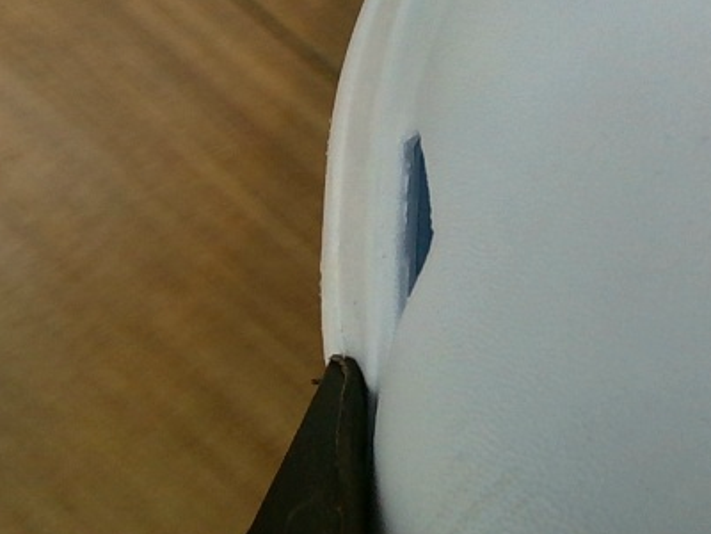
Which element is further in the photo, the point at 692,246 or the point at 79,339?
the point at 79,339

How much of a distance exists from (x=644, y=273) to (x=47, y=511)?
112mm

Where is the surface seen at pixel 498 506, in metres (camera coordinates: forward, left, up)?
(0.068, -0.013, -0.022)

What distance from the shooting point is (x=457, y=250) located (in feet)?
0.256

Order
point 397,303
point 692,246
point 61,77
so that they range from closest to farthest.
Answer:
point 692,246 → point 397,303 → point 61,77

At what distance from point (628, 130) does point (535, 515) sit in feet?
0.127

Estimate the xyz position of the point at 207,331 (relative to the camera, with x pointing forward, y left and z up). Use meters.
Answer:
(0.127, 0.027, -0.012)

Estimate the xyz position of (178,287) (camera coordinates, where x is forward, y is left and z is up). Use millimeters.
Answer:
(126, 32, -4)

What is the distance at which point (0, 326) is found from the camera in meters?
0.127

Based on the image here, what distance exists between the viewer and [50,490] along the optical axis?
0.128 meters

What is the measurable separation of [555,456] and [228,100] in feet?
0.278

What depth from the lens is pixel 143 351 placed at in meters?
0.127

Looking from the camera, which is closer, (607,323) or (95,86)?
(607,323)

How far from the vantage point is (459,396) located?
7.3cm

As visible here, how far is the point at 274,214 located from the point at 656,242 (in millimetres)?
71

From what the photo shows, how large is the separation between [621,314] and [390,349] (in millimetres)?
30

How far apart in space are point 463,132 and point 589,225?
19mm

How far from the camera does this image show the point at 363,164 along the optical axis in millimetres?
98

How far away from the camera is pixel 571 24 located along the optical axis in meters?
0.079

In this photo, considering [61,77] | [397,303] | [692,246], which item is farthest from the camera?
[61,77]

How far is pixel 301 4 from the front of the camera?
4.87 inches

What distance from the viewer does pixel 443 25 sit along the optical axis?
3.68 inches
